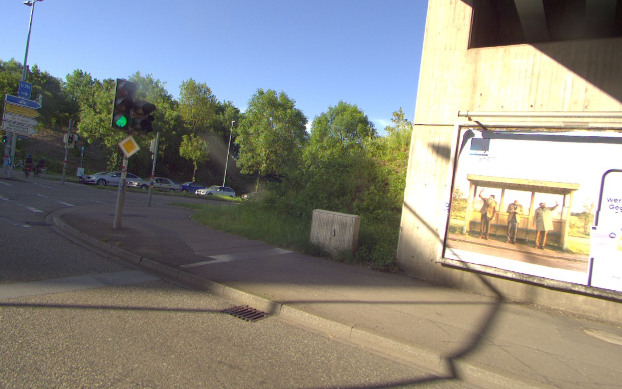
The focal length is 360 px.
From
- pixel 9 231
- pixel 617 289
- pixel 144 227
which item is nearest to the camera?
pixel 617 289

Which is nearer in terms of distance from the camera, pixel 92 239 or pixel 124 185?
pixel 92 239

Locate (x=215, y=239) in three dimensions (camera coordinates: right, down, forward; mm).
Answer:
(-2442, 1092, 9187)

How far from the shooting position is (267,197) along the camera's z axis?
12.9 m

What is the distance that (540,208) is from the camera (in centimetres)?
654

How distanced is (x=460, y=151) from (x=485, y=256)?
6.42 feet

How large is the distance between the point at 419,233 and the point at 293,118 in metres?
17.6

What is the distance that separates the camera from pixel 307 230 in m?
9.79

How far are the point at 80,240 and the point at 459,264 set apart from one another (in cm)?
772

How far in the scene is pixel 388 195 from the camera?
10810 mm

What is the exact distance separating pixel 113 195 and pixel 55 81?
49.2 meters

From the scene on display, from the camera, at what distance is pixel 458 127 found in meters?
7.24

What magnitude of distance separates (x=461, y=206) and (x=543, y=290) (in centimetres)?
194

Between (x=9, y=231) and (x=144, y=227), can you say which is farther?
(x=144, y=227)

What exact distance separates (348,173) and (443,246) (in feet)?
23.2

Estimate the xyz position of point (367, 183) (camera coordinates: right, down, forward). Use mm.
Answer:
(1950, -362, 12674)

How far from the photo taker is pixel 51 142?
149ft

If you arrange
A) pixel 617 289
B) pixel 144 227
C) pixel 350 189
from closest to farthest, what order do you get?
1. pixel 617 289
2. pixel 144 227
3. pixel 350 189

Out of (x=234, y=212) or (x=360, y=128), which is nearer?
(x=234, y=212)

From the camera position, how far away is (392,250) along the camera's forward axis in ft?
27.5

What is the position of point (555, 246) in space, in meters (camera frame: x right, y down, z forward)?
(4.22, 0.87, 6.42)

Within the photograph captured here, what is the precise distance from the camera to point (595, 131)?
6.27 m

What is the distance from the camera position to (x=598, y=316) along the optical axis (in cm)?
613
